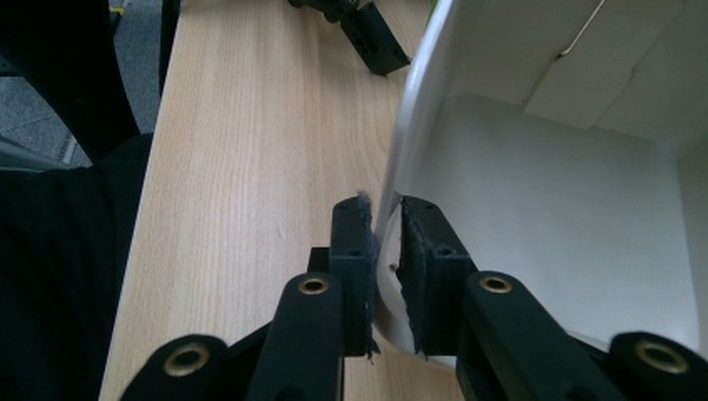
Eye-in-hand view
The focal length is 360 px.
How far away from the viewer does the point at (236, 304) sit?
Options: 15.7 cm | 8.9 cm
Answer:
15.7 cm
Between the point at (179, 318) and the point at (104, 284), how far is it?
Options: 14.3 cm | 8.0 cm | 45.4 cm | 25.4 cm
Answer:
8.0 cm
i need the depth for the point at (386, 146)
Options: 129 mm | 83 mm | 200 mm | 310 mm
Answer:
200 mm
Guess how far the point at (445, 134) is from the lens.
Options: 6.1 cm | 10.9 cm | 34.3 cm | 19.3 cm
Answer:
19.3 cm
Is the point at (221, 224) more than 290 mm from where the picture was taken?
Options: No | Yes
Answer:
No
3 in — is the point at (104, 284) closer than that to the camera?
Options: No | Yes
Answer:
No
